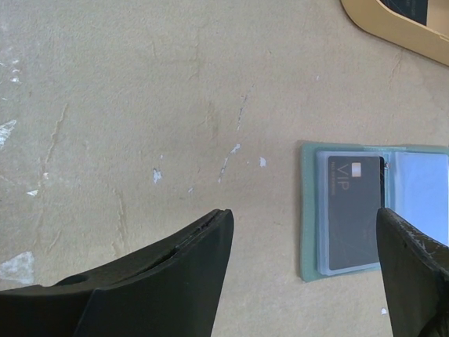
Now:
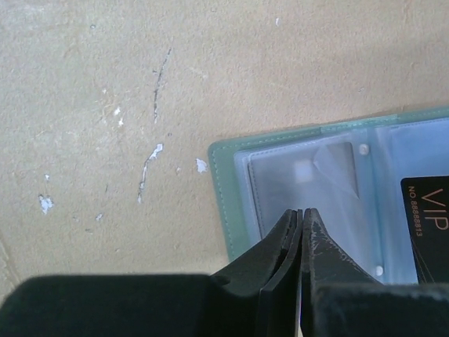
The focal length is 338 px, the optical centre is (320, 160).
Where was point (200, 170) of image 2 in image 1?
[262, 165]
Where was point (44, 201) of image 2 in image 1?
[156, 173]
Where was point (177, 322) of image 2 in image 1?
on the gripper
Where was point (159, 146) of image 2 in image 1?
[238, 145]
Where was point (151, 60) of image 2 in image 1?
[241, 89]
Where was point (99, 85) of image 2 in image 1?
[207, 100]
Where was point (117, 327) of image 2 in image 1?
on the gripper
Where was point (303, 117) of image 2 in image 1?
[328, 138]
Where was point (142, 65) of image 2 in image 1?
[235, 91]
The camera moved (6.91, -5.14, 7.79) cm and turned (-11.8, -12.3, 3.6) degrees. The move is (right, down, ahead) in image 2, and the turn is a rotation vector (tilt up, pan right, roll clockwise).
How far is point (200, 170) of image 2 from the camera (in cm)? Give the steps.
Match in image 1: (262, 165)
Lens distortion: small
Without the rotation = (262, 165) rotated by (11.8, 12.3, -3.6) degrees = (333, 96)
Shift in x = 333 − 200 = 133 px
Pixels from centre = 333 − 320 = 13 px
Depth = (focal length × move right − pixels from centre × move ahead) / shift = (338 × 6.91 − 13 × 7.79) / 133 = (2335.58 − 101.27) / 133 = 2234.31 / 133 = 16.8 cm
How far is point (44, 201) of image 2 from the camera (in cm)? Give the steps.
Match in image 1: (156, 173)
Lens distortion: too large to triangulate
Depth by eye ≈ 15.4 cm
